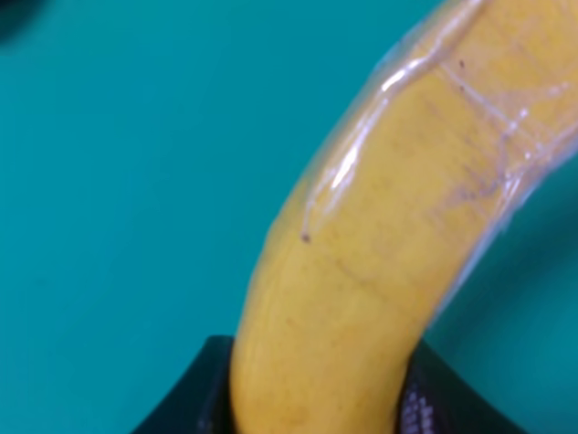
At what distance from the camera does the point at (x=2, y=49) appear, in centimeters? Format: JSON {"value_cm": 24.5}
How much distance separates the camera from the point at (x=564, y=236), in centimeters? Format: JSON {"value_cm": 25.7}
Tell me how far into the scene the point at (x=36, y=145) sits, measured from the camera. [centimeters] Format: JSON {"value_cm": 25.1}
The point at (x=225, y=303) is how far from the camera, in centimeters? Format: JSON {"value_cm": 26.1}
I'd like the distance from the camera to the point at (x=124, y=228). [centimeters] Format: JSON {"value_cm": 25.6}
how far is the point at (x=564, y=236) from the point at (x=224, y=233) in real life
[centimeters] Format: JSON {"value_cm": 15.6}
